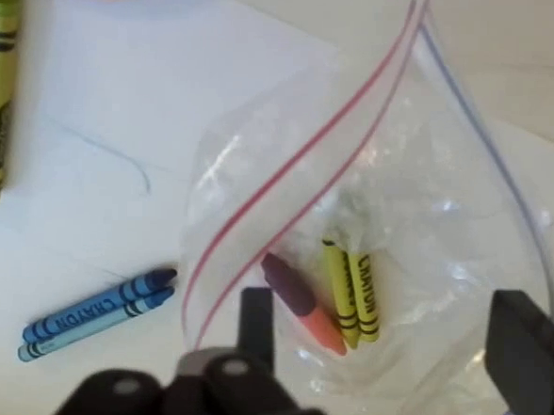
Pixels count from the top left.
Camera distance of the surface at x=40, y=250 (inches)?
Around 10.4 in.

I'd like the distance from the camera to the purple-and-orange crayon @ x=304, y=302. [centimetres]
Estimated at 27.1 cm.

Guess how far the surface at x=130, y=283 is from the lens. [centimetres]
27.1 cm, roughly.

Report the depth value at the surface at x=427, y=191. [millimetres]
The depth is 235 mm.

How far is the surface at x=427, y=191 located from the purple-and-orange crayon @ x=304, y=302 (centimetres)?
That's roughly 6.9 cm.

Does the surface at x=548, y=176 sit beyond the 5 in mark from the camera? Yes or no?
yes

